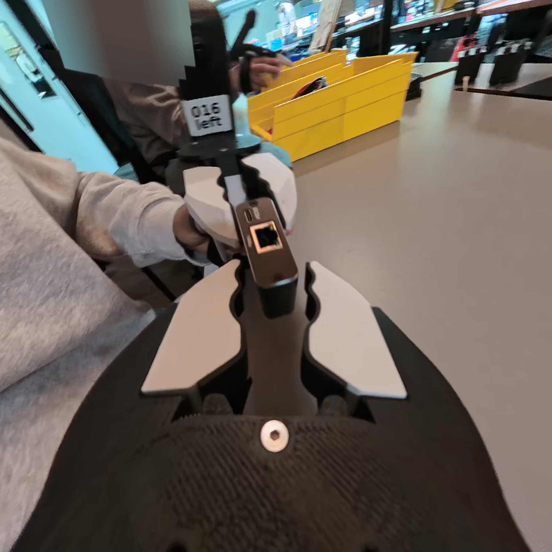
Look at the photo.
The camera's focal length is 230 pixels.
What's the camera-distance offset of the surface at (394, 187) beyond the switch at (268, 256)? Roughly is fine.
around 8in
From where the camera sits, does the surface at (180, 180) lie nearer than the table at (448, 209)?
yes
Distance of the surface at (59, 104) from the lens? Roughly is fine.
around 139in
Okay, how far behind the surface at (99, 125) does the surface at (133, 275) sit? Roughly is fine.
around 30in
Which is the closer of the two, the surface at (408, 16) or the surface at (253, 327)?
the surface at (253, 327)
